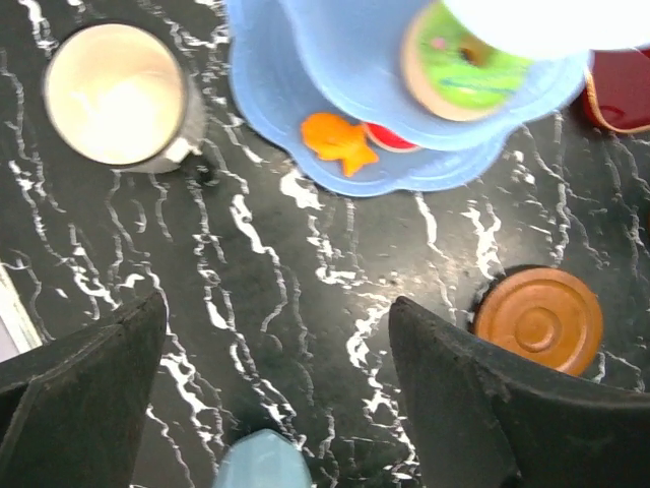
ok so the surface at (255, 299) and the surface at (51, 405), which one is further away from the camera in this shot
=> The surface at (255, 299).
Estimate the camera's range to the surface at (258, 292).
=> 14.7 in.
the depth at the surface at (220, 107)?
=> 13.9 in.
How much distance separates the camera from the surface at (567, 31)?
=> 6.3 in.
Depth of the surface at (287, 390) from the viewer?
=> 15.2 in.
